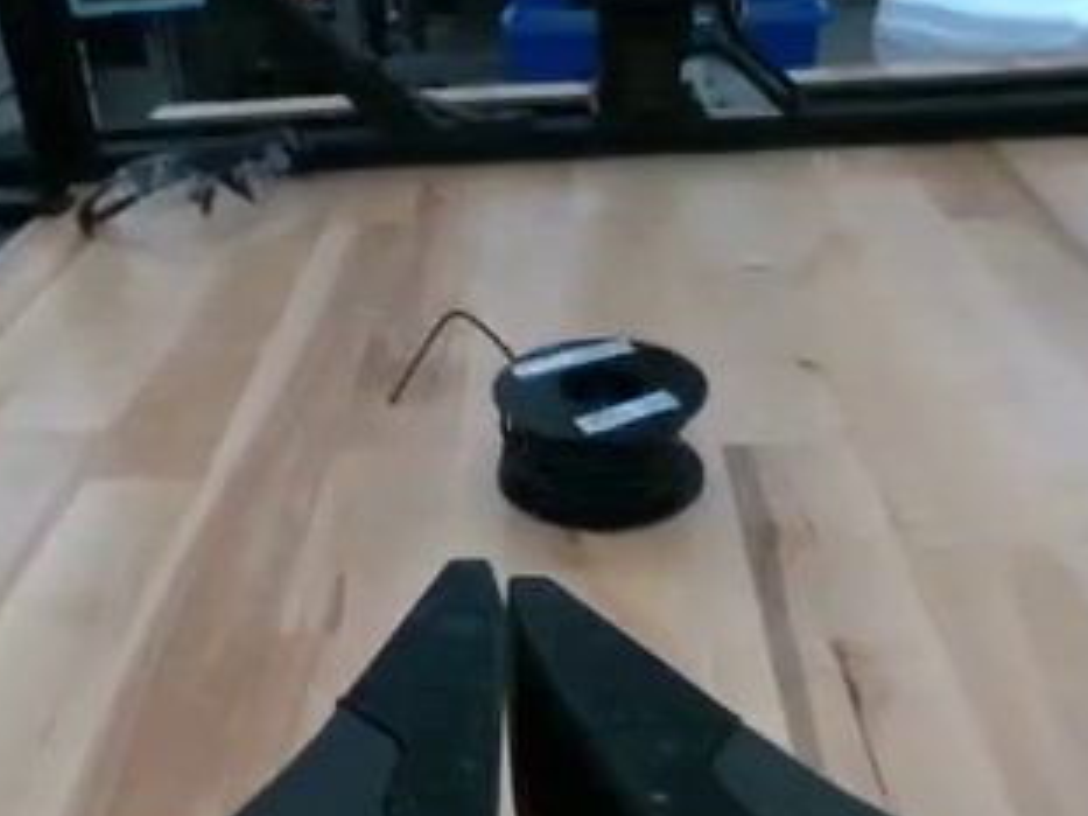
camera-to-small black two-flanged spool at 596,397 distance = 36.8 cm
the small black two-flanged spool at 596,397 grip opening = 5.2 cm
